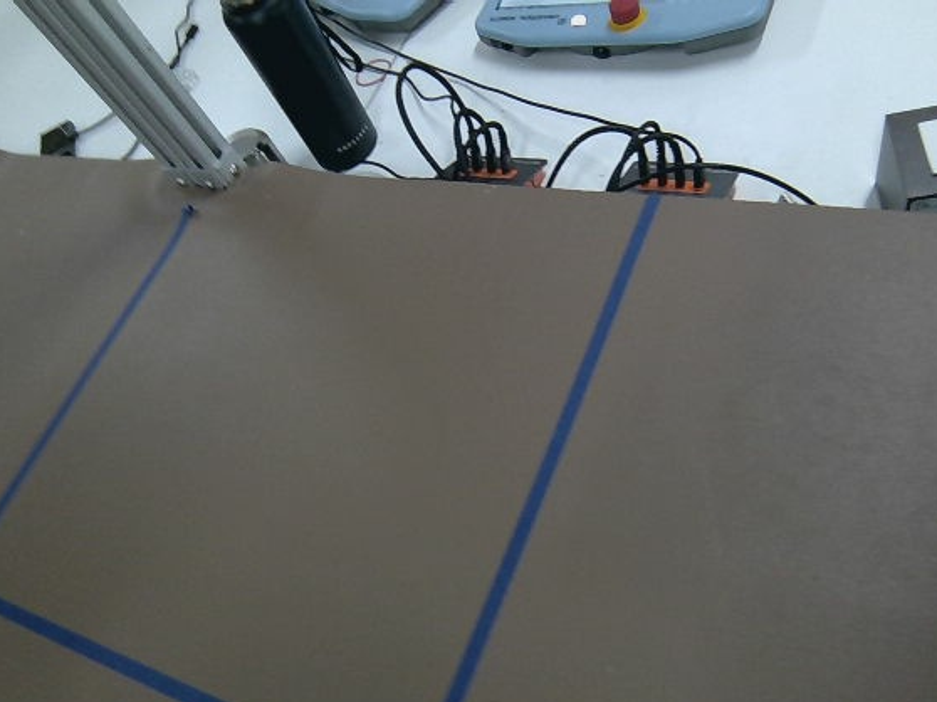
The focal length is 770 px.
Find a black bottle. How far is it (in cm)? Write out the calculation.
Location: (277, 34)
Endpoints: (273, 93), (332, 54)
Apparent size = √((332 - 273)² + (93 - 54)²) = 71 px
Actual size ≈ 6.2 cm
Depth = focal length × actual size / apparent size = 770 × 6.2 / 71 = 67.2 cm
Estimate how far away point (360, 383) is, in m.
0.530
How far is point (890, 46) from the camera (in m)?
0.628
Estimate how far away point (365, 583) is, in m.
0.457
